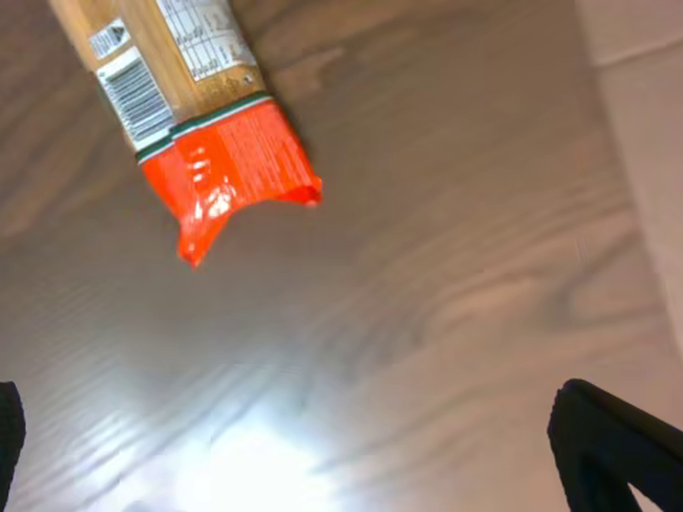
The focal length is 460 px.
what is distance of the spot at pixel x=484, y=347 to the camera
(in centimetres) Approximately 33.3 centimetres.
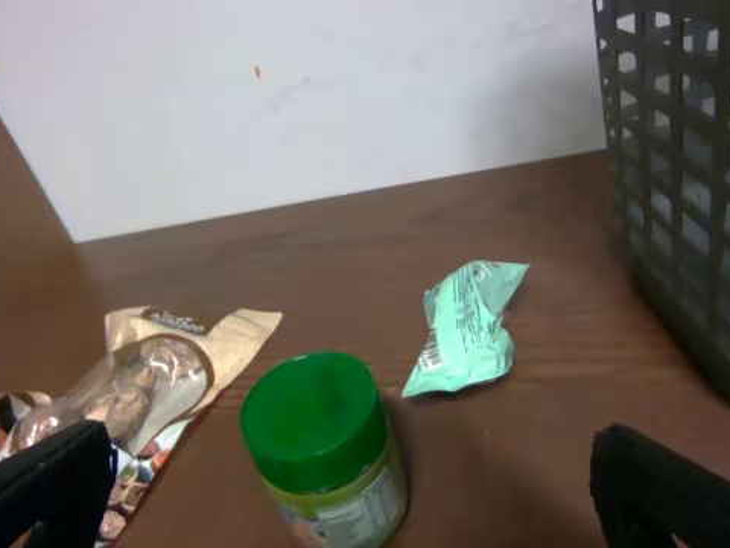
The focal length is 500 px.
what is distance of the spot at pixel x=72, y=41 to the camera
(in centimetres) Approximately 56.2 centimetres.
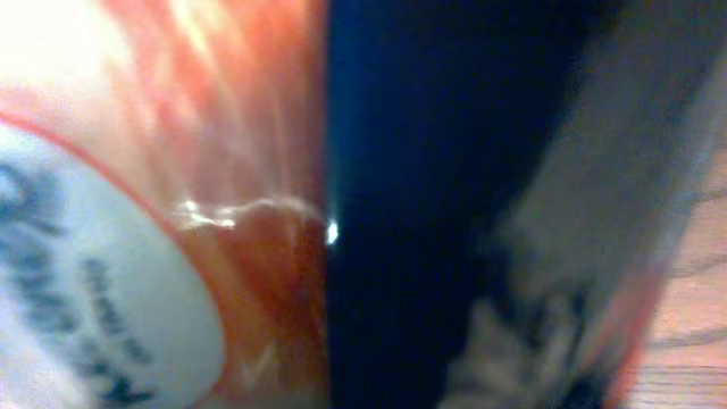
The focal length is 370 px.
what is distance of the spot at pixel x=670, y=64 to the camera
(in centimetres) Approximately 7.5 centimetres.
